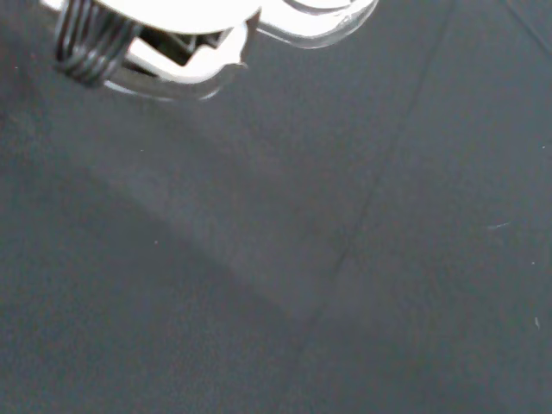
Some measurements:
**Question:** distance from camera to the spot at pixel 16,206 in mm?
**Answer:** 266

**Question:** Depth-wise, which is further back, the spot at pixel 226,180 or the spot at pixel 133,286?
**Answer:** spot at pixel 226,180

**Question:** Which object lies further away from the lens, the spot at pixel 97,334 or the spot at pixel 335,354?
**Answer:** spot at pixel 335,354

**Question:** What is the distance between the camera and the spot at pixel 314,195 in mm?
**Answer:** 364

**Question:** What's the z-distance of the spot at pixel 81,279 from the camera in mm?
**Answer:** 274

